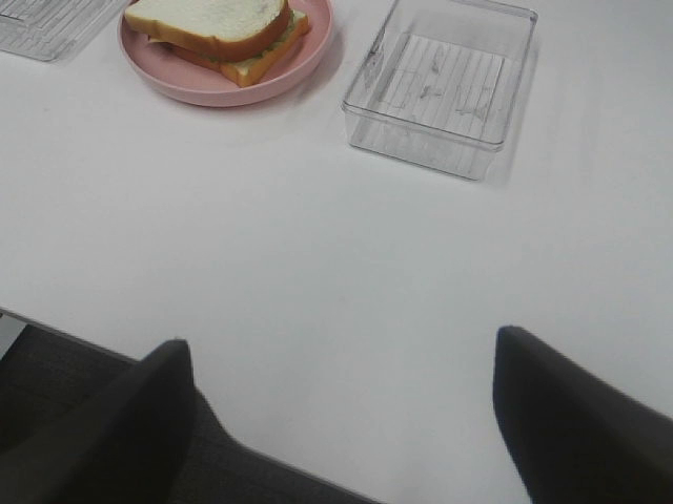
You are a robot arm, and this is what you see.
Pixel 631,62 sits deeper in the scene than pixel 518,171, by 8.4 centimeters.
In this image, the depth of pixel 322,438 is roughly 32.4 centimeters.
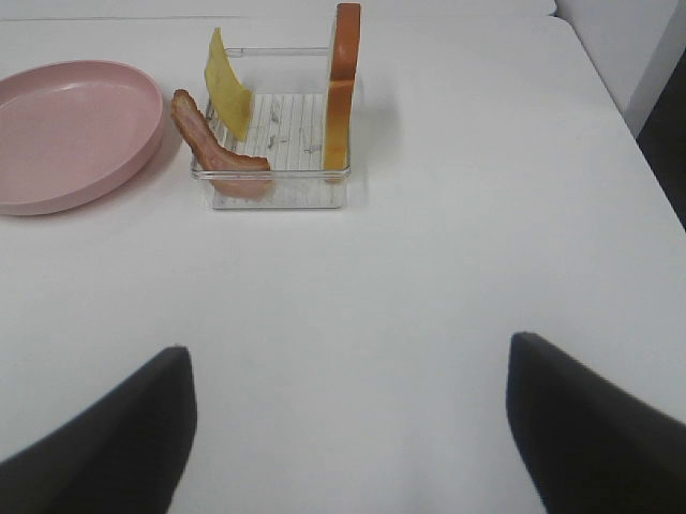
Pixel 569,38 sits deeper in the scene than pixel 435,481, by 32.5 centimeters.
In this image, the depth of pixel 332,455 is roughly 33.6 centimeters.
